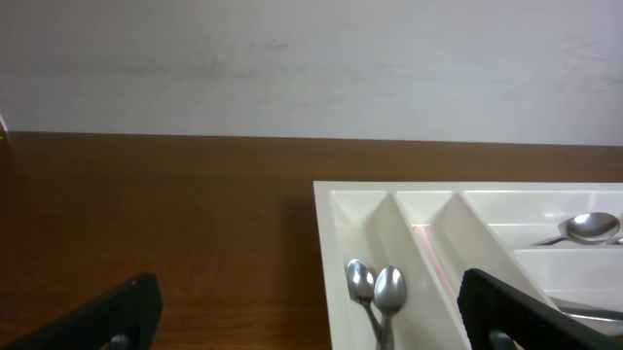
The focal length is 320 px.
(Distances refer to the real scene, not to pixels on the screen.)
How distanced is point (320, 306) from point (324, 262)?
0.163ft

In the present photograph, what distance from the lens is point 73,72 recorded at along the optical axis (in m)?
0.55

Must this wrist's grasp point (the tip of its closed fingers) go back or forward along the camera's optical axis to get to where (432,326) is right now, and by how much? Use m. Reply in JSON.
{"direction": "forward", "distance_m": 0.153}

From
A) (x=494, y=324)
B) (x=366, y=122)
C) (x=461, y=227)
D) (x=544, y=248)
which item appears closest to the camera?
(x=494, y=324)

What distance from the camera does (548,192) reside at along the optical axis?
38.7cm

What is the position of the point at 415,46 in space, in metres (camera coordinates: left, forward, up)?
(-0.179, 0.550, 0.227)

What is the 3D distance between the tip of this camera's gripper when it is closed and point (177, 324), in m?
0.23

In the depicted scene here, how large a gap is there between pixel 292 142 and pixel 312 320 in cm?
37.8

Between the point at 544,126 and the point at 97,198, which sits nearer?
the point at 97,198

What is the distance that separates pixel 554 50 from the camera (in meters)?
0.56

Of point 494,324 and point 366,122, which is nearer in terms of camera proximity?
point 494,324

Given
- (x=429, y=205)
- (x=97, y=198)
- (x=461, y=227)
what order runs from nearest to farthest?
1. (x=461, y=227)
2. (x=429, y=205)
3. (x=97, y=198)

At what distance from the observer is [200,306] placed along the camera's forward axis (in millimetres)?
285

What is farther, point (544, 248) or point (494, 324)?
point (544, 248)

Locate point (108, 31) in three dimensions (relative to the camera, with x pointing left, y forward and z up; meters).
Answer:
(0.338, 0.519, 0.239)

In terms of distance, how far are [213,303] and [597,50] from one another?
746mm

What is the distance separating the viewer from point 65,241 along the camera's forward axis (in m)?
0.35

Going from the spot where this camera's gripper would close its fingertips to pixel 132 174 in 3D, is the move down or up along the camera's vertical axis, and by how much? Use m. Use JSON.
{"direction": "up", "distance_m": 0.035}

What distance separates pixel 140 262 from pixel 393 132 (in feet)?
1.58

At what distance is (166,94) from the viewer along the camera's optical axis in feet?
1.87

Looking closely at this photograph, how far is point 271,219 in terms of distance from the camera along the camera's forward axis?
39.8cm

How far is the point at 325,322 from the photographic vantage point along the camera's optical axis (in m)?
0.28

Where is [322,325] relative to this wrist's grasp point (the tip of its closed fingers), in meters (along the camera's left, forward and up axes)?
(-0.010, 0.178, -0.096)

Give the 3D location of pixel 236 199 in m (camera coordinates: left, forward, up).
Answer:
(0.104, 0.431, -0.033)

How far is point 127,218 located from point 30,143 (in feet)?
1.09

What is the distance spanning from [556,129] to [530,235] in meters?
0.37

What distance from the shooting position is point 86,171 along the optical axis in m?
0.48
